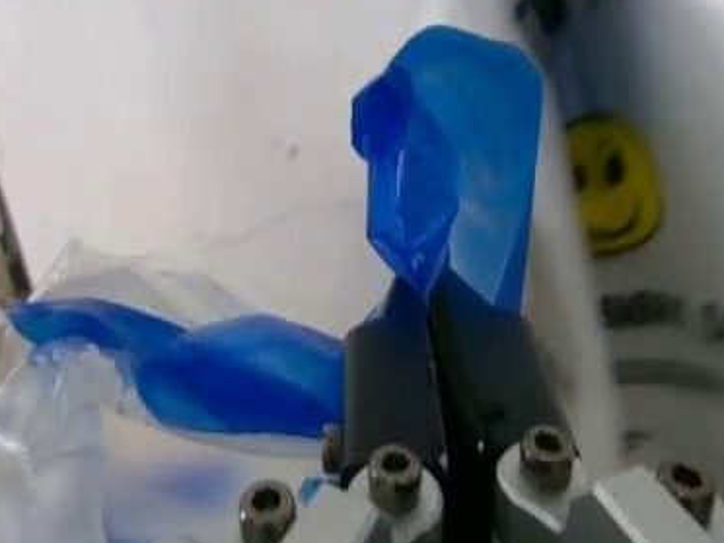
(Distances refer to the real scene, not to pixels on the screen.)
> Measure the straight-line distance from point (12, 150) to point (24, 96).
Going straight from point (12, 150) to point (24, 96) covers 8 centimeters.
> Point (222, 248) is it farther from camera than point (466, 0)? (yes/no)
yes
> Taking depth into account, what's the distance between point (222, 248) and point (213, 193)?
The distance of point (222, 248) from point (213, 193) is about 4 centimeters.
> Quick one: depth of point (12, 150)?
The camera sees point (12, 150) at a depth of 81 centimeters.
